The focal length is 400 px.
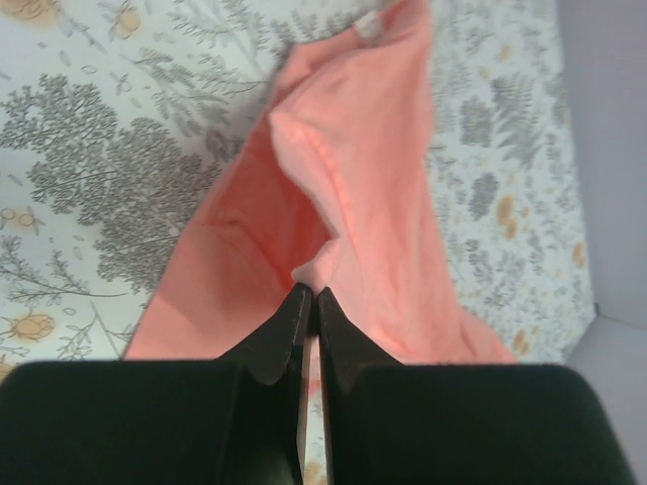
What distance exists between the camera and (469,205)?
0.474 metres

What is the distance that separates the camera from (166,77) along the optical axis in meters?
0.248

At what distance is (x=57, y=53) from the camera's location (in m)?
0.213

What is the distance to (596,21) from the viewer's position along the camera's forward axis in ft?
1.565

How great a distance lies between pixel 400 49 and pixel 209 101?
6.54 inches

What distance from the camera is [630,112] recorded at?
52.5cm

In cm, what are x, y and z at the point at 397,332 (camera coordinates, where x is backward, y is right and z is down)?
(-39.4, 8.2, 8.6)

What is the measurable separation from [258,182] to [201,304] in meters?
0.100

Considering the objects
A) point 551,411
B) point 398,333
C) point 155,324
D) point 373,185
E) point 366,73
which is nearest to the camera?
point 551,411

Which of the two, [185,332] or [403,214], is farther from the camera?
[403,214]

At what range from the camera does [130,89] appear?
0.238m

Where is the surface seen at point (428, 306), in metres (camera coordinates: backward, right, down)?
(-0.425, 0.121, 0.065)

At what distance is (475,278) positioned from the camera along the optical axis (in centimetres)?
52.7

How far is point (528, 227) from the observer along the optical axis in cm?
57.5

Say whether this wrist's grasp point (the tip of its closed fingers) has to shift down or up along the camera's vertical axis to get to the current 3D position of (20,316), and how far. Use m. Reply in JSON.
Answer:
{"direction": "down", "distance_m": 0.025}

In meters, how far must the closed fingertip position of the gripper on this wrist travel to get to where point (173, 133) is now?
0.170

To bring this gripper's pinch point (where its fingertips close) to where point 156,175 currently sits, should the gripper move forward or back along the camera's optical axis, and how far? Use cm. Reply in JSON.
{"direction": "forward", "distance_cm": 11.1}

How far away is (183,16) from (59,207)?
139mm

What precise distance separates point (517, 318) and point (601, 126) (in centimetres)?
31.0

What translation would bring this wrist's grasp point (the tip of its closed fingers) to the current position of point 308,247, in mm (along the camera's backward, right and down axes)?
(-158, -4, -17)

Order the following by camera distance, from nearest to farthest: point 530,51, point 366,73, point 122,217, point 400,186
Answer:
point 122,217 < point 366,73 < point 400,186 < point 530,51

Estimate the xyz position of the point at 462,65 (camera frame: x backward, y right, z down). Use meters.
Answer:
(-0.403, 0.150, -0.185)

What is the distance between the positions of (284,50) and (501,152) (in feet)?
1.052

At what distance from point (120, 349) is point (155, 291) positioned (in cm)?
4.7

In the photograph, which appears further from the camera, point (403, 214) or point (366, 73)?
point (403, 214)

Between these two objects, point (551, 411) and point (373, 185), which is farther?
point (373, 185)

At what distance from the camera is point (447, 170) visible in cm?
43.3
